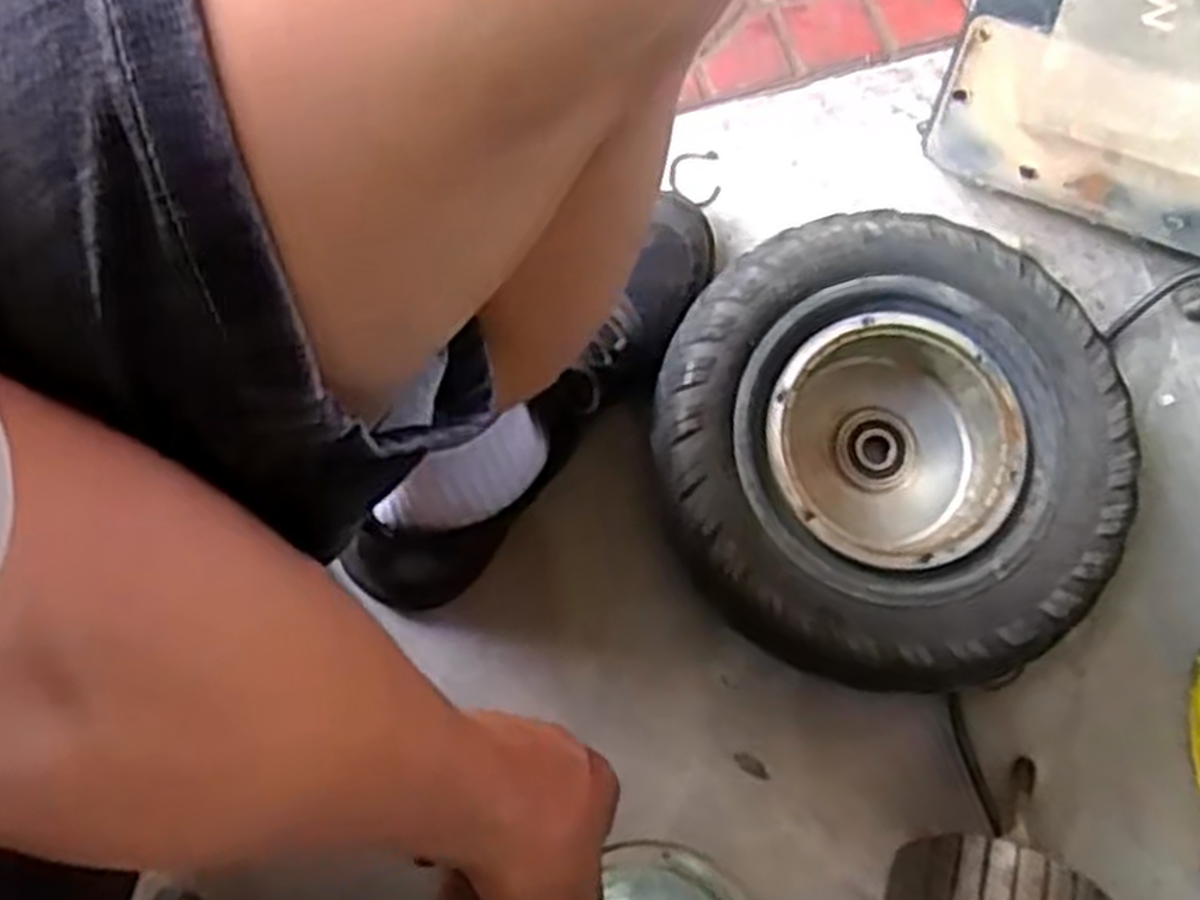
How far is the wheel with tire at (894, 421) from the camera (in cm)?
60.5
